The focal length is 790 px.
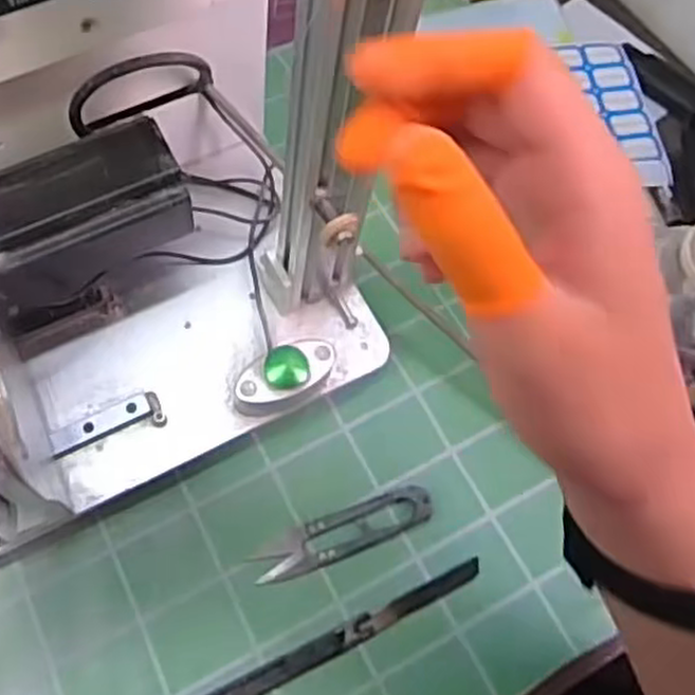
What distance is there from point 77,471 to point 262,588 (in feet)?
0.375

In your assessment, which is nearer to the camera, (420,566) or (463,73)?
(463,73)

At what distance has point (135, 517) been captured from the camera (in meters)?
0.443

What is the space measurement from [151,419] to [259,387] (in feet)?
0.213

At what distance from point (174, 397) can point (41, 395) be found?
0.073 meters

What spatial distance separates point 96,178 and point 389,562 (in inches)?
9.93

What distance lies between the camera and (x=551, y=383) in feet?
0.717

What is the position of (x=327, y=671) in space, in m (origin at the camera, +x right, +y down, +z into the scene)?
(-0.014, 0.157, 0.429)

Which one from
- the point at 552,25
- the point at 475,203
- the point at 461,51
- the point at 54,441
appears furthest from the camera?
the point at 552,25

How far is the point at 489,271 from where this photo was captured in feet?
0.670

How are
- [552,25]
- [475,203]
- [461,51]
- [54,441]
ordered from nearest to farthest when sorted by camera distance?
[475,203]
[461,51]
[54,441]
[552,25]

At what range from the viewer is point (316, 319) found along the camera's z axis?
46.9 centimetres

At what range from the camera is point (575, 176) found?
22.0cm

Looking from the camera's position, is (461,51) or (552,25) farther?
(552,25)

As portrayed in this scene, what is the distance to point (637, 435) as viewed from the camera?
0.238m

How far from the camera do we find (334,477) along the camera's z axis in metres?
0.491

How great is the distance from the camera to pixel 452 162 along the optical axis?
193 millimetres

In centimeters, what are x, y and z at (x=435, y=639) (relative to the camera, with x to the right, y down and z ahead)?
(4.0, 14.3, 44.2)

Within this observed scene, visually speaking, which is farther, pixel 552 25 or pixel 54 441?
pixel 552 25

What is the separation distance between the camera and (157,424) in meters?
0.436

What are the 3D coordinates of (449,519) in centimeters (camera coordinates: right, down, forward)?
(5.1, 8.9, 45.9)

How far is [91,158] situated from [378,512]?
0.243 meters

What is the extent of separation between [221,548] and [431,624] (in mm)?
114
